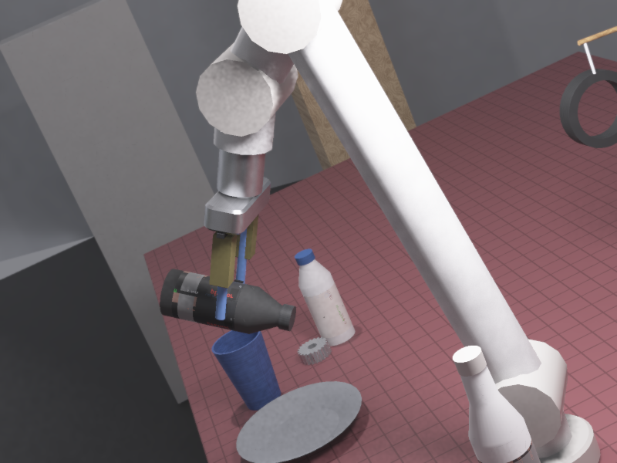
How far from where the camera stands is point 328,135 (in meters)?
2.960

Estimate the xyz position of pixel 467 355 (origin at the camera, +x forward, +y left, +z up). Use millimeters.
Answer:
(1161, -160, -124)

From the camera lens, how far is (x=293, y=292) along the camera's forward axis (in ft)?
6.888

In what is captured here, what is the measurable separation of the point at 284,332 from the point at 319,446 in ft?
1.463

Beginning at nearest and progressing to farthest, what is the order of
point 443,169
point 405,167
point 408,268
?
point 405,167 < point 408,268 < point 443,169

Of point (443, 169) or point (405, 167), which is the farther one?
point (443, 169)

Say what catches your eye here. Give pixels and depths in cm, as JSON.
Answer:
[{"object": "bottle", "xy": [492, 414], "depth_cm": 116.7}, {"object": "cup", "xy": [247, 367], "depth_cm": 170.6}]

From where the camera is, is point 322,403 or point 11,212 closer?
point 322,403

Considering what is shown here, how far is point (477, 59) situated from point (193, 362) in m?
3.275

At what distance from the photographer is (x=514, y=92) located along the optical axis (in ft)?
8.713

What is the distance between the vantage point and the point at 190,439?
3.562m

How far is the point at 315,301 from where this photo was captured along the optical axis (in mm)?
1811

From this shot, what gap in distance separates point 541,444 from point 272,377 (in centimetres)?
55.9

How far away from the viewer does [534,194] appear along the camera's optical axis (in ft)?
6.820

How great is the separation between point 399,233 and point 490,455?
0.814 feet

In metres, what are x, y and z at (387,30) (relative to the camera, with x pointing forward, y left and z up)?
(5.041, -0.345, 0.877)

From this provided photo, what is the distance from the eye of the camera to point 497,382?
4.170 ft

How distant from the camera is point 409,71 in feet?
16.720
